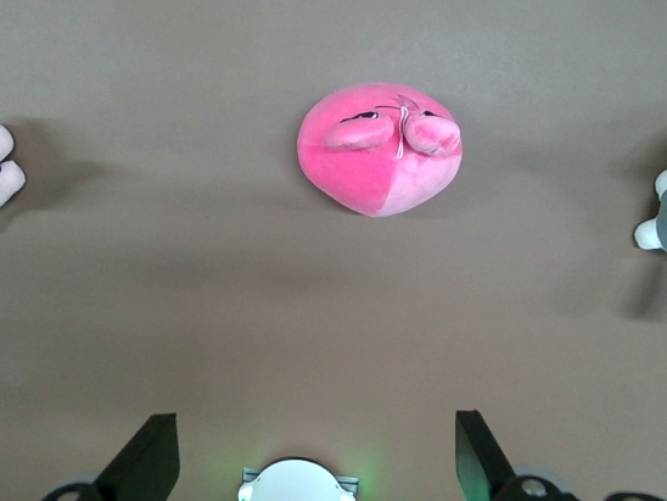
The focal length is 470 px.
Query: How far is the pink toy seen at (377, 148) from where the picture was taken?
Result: About 464 millimeters
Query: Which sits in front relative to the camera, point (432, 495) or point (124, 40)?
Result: Point (124, 40)
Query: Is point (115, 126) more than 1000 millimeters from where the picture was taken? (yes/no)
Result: No
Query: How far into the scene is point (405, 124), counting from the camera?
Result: About 455 millimeters
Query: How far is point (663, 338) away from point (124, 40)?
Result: About 843 millimeters
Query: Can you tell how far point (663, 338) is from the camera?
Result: About 663 millimeters
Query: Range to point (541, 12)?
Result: About 562 millimeters
